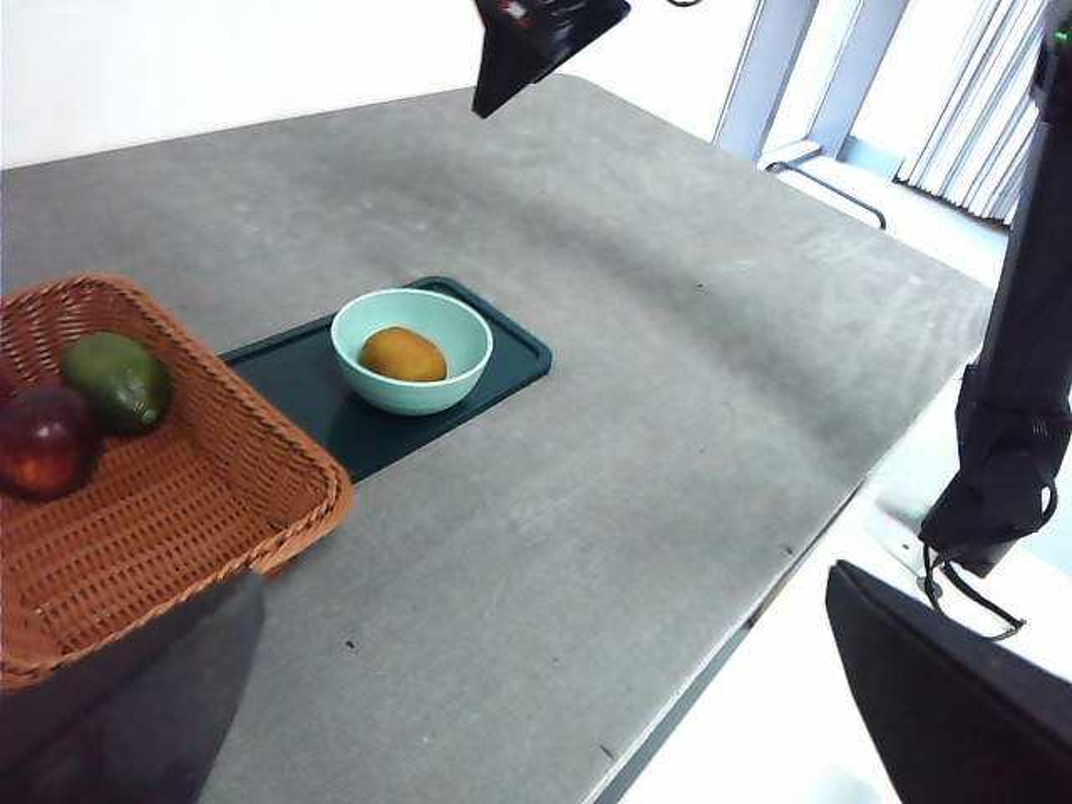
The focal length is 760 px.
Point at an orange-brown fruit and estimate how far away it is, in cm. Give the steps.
Position in the image: (404, 354)
Opposite edges: (365, 341), (446, 368)
Size in the image = sqrt((446 - 365)**2 + (368 - 341)**2) = 85 px
Actual size ~ 6.5 cm
Depth = focal length * actual size / size in the image = 760 * 6.5 / 85 = 58.1 cm
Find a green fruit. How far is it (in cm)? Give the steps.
Position in the image: (119, 379)
Opposite edges: (86, 333), (153, 425)
Size in the image = sqrt((153 - 86)**2 + (425 - 333)**2) = 114 px
Actual size ~ 7.7 cm
Depth = focal length * actual size / size in the image = 760 * 7.7 / 114 = 51.3 cm
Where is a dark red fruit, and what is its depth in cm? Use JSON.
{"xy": [41, 439], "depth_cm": 43.5}
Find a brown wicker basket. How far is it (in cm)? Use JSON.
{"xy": [151, 503], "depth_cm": 47.7}
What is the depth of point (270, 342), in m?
0.623
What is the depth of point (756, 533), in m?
0.574
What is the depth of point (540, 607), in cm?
48.7
